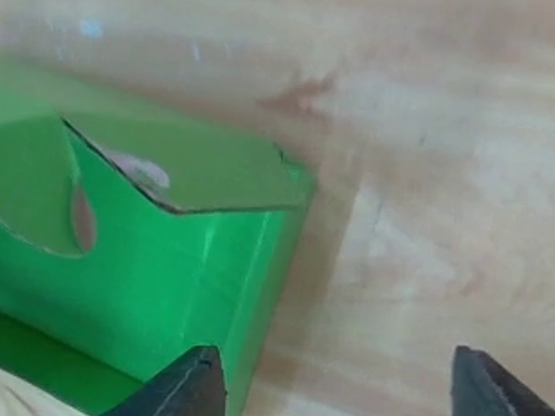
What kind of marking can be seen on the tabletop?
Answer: The light wooden surface has streaky grain with darker brown patches.
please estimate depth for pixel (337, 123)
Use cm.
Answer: 21.5 cm.
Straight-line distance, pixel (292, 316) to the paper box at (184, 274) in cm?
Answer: 3.5 cm.
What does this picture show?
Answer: An open green box lies on a pale wooden surface, with the dark tips of a gripper at the bottom edge.
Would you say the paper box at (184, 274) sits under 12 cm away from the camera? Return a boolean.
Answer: False
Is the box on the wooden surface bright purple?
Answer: No, it's green.
